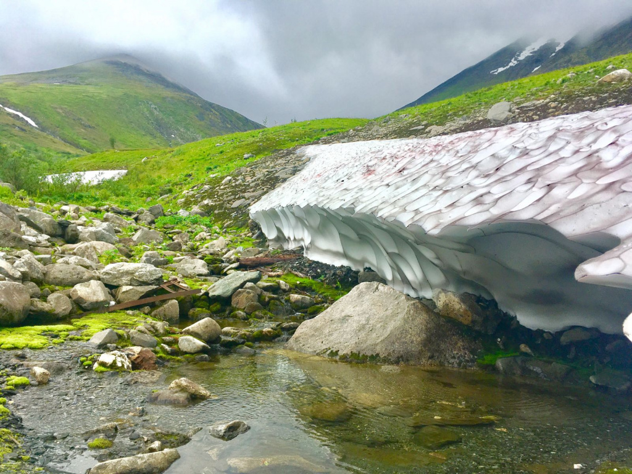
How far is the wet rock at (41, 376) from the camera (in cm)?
418.0
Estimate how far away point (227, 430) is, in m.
3.412
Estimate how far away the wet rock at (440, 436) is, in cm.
343.0
